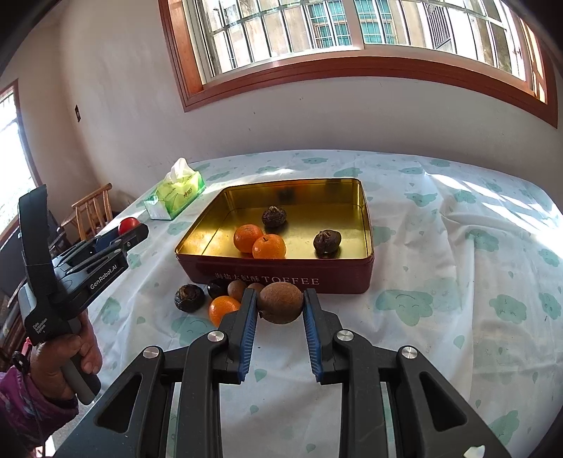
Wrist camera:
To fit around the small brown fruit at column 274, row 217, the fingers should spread 3.7cm.
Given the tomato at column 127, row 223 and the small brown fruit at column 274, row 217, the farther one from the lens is the small brown fruit.
